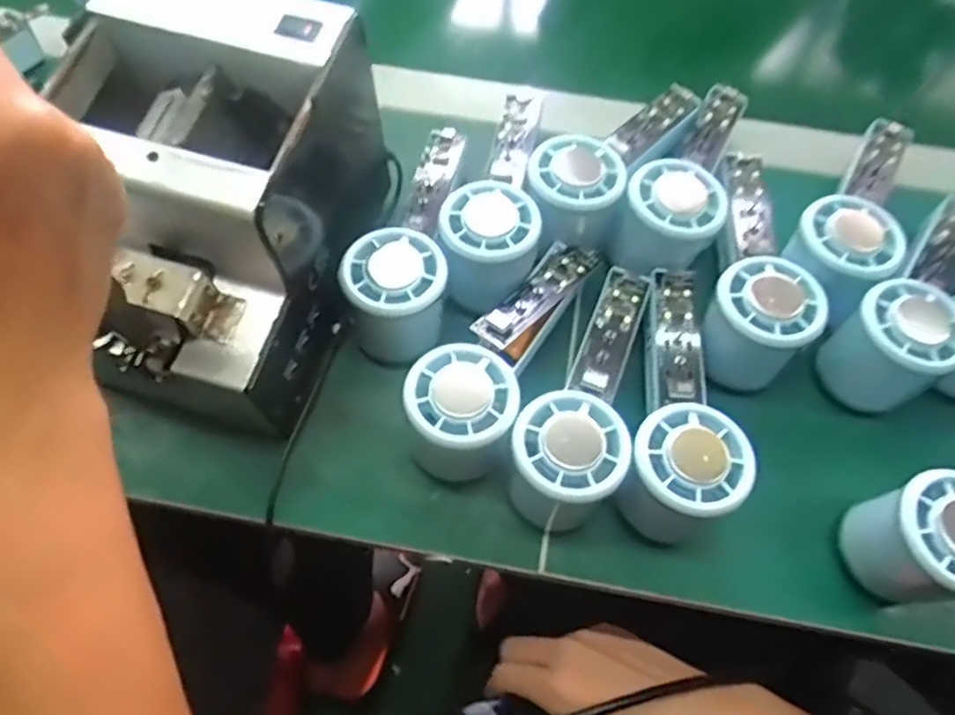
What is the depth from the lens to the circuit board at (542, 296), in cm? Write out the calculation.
Edges: (488, 342), (583, 248)
Physical size across the line of sight ≈ 7.5 cm
Apparent size = √((583 − 488)² + (342 − 248)²) = 134 px
Focal length ≈ 690 px
Distance = focal length × physical size ÷ apparent size = 690 × 7.5 ÷ 134 = 38.6 cm
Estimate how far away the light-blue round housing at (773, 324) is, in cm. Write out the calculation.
Edges: (759, 255), (759, 390)
Physical size across the line of sight ≈ 7.6 cm
Apparent size = 390 − 255 = 135 px
Distance = focal length × physical size ÷ apparent size = 690 × 7.6 ÷ 135 = 38.8 cm
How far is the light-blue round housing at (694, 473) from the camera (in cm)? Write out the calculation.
Edges: (684, 402), (683, 541)
Physical size across the line of sight ≈ 7.1 cm
Apparent size = √((684 − 683)² + (541 − 402)²) = 139 px
Distance = focal length × physical size ÷ apparent size = 690 × 7.1 ÷ 139 = 35.2 cm
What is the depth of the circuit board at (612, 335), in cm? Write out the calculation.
Edges: (632, 272), (588, 392)
Physical size across the line of sight ≈ 7.1 cm
Apparent size = √((632 − 588)² + (392 − 272)²) = 128 px
Distance = focal length × physical size ÷ apparent size = 690 × 7.1 ÷ 128 = 38.3 cm
